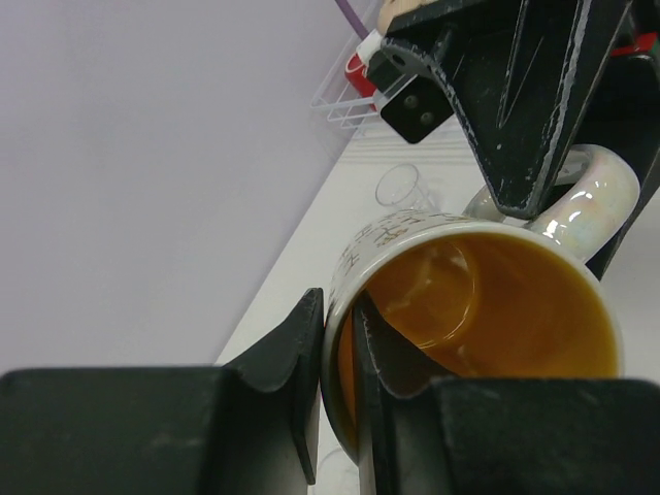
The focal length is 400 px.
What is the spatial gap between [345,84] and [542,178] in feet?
2.215

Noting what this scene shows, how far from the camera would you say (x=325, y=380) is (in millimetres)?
115

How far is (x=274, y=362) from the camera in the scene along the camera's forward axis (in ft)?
0.267

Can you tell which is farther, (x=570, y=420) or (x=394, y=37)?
(x=394, y=37)

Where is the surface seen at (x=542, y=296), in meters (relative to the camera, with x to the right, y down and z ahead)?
(0.073, 0.017, 0.141)

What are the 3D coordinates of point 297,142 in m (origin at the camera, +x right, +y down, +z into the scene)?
(-0.067, -0.186, 0.712)

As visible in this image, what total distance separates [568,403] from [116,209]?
0.633 meters

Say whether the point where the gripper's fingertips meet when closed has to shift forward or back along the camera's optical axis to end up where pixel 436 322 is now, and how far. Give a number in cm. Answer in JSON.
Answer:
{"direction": "forward", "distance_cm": 3.6}

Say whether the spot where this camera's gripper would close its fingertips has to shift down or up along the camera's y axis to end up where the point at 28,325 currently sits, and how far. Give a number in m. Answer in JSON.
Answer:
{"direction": "down", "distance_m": 0.085}

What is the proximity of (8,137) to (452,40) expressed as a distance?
21.62 inches

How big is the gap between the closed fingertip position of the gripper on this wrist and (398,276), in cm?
4.5

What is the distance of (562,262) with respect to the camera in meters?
0.116

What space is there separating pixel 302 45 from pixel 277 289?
0.416 metres

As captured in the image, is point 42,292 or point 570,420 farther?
point 42,292

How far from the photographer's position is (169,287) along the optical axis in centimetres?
63.3

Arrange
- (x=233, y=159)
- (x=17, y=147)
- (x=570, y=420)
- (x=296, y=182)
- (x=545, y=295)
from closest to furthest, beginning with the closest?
(x=570, y=420) → (x=545, y=295) → (x=17, y=147) → (x=233, y=159) → (x=296, y=182)

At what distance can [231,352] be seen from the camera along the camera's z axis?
26.88 inches

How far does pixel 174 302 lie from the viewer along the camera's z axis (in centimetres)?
64.3

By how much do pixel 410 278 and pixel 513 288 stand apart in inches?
1.77

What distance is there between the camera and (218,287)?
2.234 feet

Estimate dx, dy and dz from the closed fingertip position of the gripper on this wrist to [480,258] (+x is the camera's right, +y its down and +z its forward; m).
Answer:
(0.060, -0.015, 0.021)

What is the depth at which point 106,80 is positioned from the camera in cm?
53.0

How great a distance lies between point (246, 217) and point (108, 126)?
0.791 ft

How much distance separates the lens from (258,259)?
0.714 meters

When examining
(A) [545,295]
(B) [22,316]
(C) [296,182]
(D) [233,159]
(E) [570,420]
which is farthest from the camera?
(C) [296,182]

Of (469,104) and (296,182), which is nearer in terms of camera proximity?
(469,104)

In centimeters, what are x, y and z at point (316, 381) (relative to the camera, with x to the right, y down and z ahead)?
(-0.5, 3.4, 10.3)
